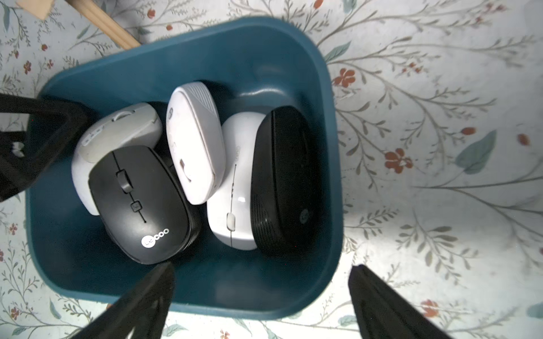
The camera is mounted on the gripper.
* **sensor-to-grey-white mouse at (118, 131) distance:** 160 millimeters
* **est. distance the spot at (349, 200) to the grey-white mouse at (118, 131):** 201 millimeters
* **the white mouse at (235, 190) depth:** 148 millimeters
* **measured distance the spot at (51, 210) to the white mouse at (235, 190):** 162 millimeters
